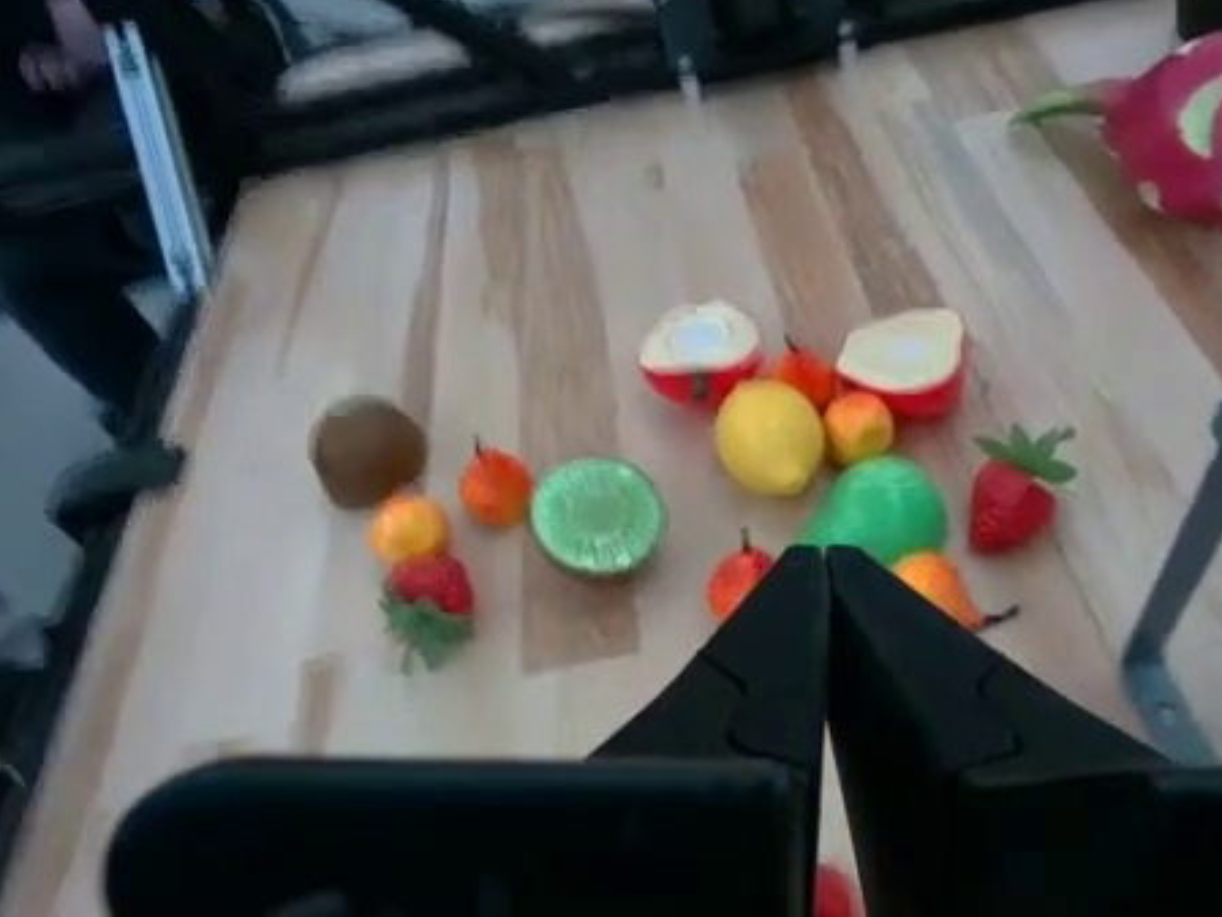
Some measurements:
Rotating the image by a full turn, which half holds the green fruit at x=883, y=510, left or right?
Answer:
right
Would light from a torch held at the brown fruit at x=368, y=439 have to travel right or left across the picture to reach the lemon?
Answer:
right
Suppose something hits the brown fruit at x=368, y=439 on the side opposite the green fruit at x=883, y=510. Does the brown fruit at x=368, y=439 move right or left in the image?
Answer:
right
